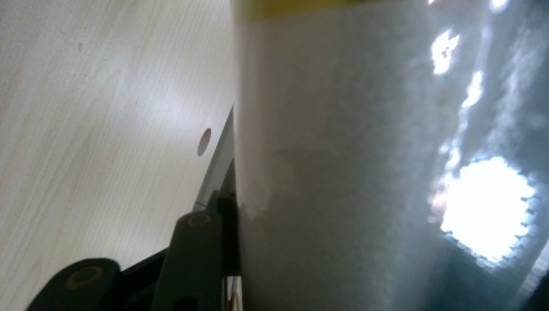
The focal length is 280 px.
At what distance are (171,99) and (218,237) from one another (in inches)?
10.42

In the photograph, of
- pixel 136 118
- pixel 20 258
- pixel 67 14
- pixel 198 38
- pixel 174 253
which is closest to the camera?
pixel 174 253

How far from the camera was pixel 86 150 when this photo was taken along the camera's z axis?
0.657 feet

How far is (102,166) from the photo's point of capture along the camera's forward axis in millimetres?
225

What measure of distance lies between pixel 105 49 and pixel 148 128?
0.102 metres

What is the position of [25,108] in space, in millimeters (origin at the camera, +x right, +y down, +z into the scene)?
(-129, -25, 145)

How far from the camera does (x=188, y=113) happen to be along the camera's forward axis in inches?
14.38

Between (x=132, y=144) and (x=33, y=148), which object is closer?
(x=33, y=148)

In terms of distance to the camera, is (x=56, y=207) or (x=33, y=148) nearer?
(x=33, y=148)

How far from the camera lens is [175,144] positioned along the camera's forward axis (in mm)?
358

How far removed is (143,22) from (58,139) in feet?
0.349

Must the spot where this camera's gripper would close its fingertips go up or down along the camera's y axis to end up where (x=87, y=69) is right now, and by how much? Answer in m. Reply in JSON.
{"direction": "up", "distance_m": 0.061}

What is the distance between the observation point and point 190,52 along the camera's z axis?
312 millimetres

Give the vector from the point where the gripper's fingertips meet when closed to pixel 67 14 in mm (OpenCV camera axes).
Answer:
(-120, -83, 39)

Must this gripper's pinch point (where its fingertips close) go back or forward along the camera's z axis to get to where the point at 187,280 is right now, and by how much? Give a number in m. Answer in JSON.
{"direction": "back", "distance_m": 0.057}

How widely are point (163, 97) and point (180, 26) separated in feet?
0.234

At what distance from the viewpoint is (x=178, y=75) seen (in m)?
0.300

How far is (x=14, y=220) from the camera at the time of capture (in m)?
0.161

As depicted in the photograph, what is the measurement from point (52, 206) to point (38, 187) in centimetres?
2.3

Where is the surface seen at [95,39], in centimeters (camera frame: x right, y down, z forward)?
(-11.2, -7.3, 17.5)

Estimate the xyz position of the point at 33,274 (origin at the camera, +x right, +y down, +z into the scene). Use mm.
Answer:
(-164, 81, 190)

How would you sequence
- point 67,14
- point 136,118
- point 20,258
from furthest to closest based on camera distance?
point 136,118 → point 20,258 → point 67,14

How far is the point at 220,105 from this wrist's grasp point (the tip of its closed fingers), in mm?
411

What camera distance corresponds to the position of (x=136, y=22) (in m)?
0.207

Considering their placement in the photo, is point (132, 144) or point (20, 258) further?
point (132, 144)

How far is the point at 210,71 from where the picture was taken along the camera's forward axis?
1.285 feet

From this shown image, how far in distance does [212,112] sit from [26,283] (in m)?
0.328
